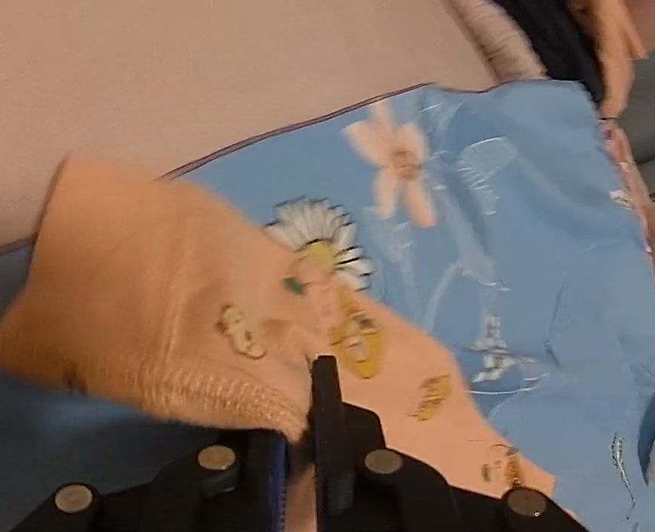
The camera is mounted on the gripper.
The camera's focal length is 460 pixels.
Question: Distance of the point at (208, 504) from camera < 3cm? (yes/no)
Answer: no

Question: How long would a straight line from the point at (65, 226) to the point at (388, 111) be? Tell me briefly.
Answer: 23.2cm

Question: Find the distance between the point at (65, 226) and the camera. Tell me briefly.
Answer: I'd estimate 11.5cm.

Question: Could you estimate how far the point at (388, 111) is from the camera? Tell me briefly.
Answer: Roughly 29.4cm from the viewpoint.

